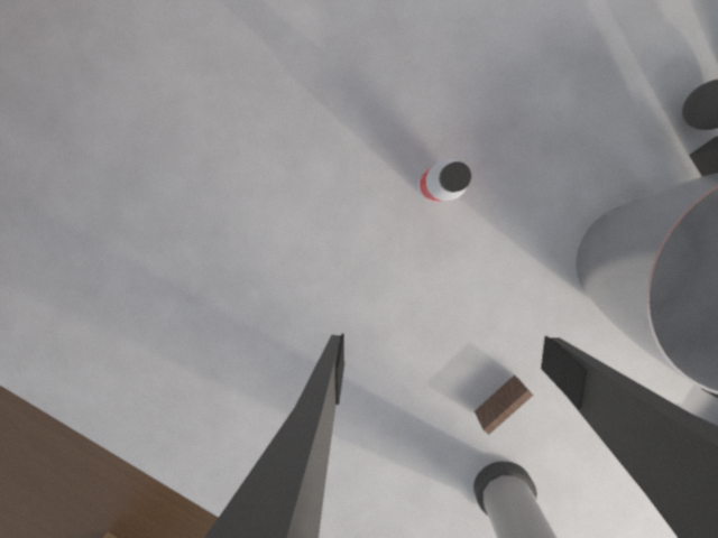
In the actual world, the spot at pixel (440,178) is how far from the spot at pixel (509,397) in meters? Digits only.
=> 0.326
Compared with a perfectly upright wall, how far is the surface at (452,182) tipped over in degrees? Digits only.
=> 90
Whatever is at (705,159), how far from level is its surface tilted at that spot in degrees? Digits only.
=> 90
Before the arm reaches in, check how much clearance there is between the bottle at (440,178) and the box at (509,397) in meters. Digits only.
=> 0.276
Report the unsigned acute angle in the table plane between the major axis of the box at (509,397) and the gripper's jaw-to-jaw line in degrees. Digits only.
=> 47
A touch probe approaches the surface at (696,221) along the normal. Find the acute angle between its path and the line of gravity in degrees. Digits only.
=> 74
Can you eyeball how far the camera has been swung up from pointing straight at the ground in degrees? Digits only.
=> 10
